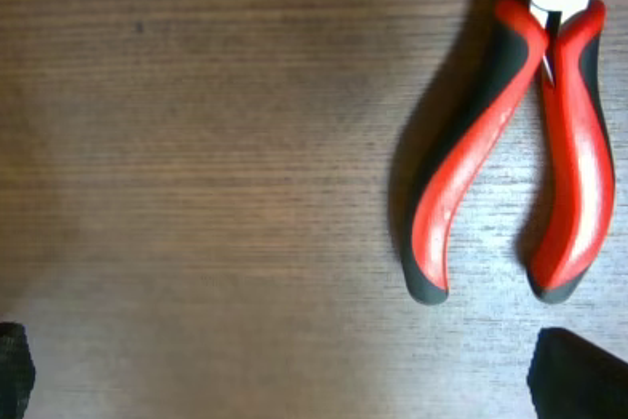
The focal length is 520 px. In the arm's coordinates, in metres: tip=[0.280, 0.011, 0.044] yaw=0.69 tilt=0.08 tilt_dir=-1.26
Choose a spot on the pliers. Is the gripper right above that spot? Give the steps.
Pliers: at (548, 26)
Going straight down, the gripper lands at: (286, 194)
Offset right in the picture ≈ 0.055 m
Offset up in the picture ≈ 0.049 m
Picture right, in the arm's axes = (cos(yaw), sin(yaw)) = (cos(0.69), sin(0.69)) = (0.771, 0.637)
Picture up, in the arm's axes = (-sin(yaw), cos(yaw)) = (-0.637, 0.771)
Move = offset right * picture right + offset up * picture up = 0.055 * (0.771, 0.637) + 0.049 * (-0.637, 0.771) = (0.011, 0.073) m
Goal = tip + move = (0.280, 0.011) + (0.011, 0.073) = (0.291, 0.084) m
Distance to move = sqrt(0.011^2 + 0.073^2) = 0.074 m
Lined up (within 0.02 m)? 0.074 >= 0.02, so no
